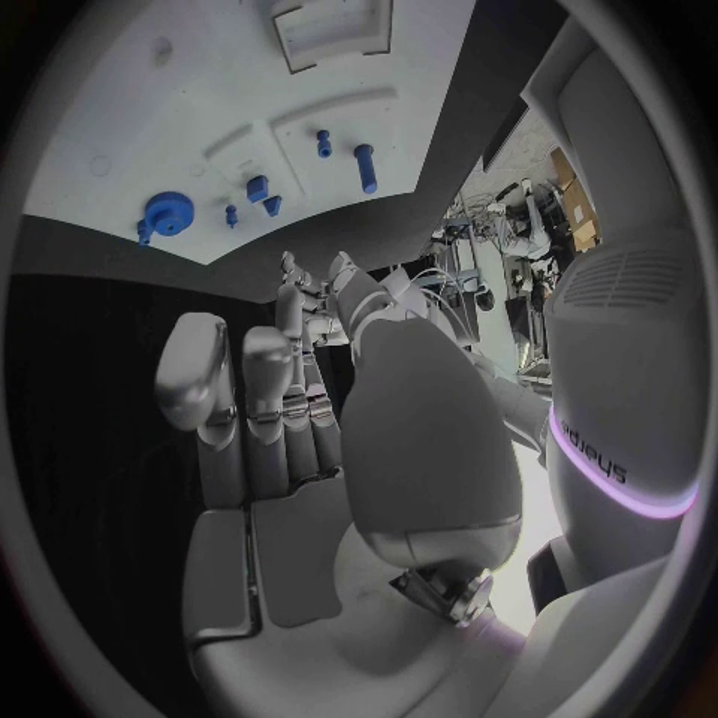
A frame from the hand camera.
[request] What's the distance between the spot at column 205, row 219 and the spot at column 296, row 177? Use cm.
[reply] The spot at column 205, row 219 and the spot at column 296, row 177 are 13.1 cm apart.
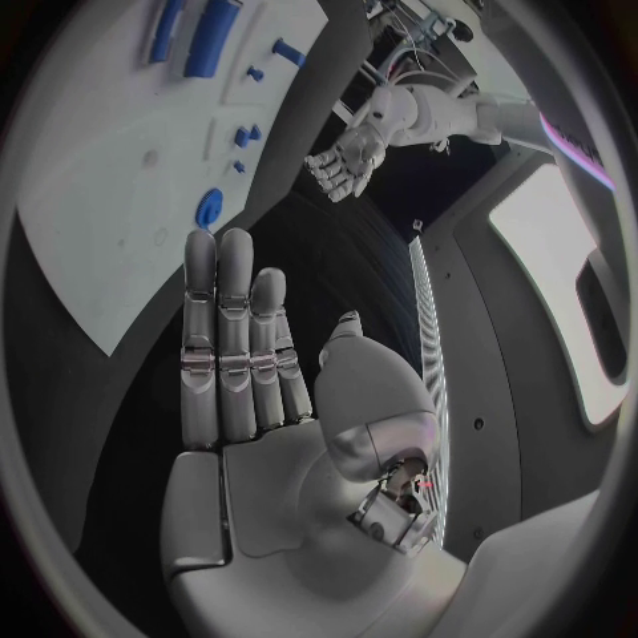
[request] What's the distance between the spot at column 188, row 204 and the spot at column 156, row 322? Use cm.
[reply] The spot at column 188, row 204 and the spot at column 156, row 322 are 21.2 cm apart.
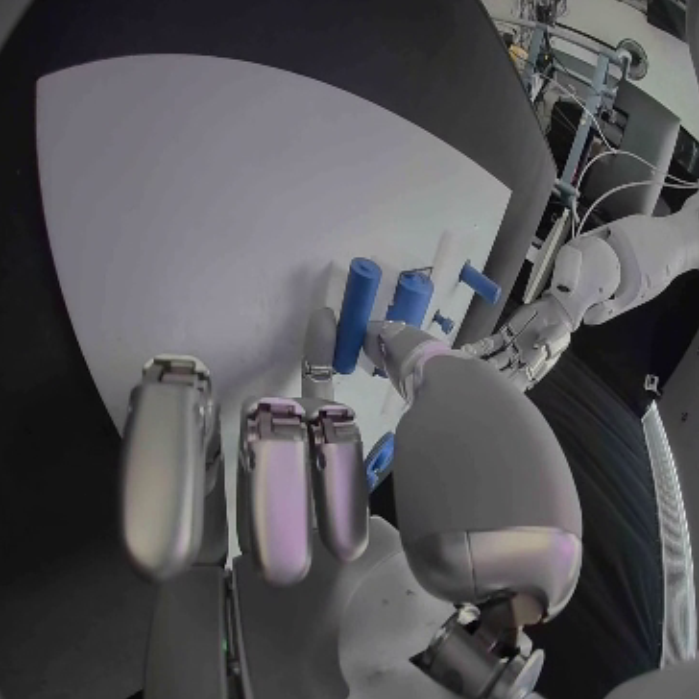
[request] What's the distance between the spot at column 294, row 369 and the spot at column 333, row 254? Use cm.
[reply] The spot at column 294, row 369 and the spot at column 333, row 254 are 5.8 cm apart.
